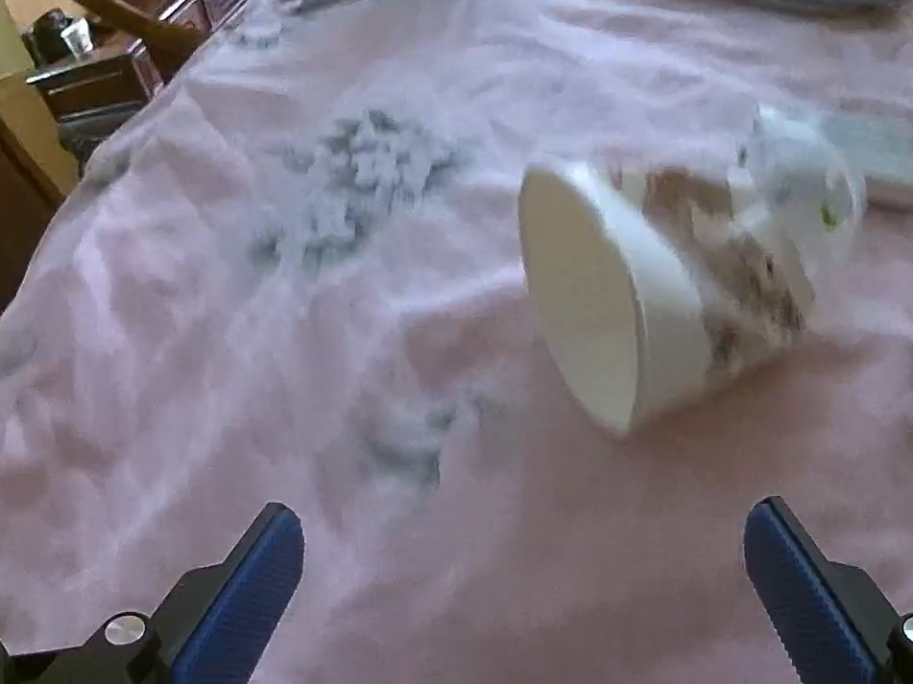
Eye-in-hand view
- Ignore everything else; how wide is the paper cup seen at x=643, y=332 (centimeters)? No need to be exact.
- About 9 centimeters.
